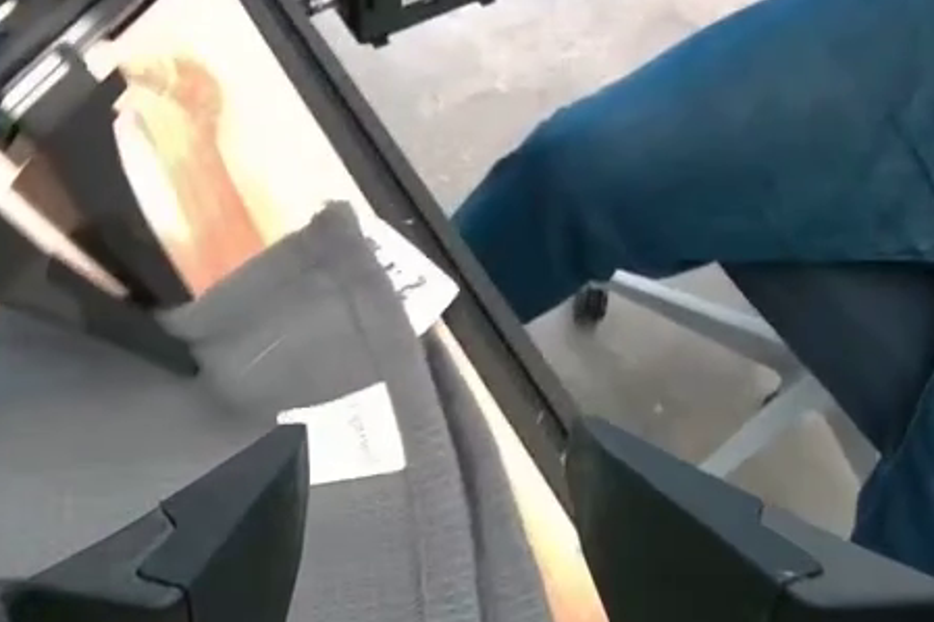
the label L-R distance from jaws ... 2.1 centimeters left
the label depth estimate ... 19.3 centimeters
